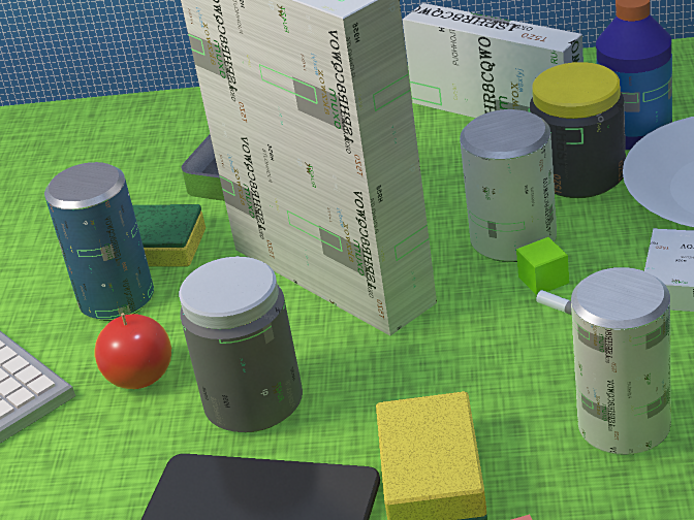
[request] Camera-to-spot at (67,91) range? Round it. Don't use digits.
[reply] One hundred seventy-one centimetres.
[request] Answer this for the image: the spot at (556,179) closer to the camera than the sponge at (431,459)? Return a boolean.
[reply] False
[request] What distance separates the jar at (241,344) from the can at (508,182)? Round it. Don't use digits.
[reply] Twenty-seven centimetres.
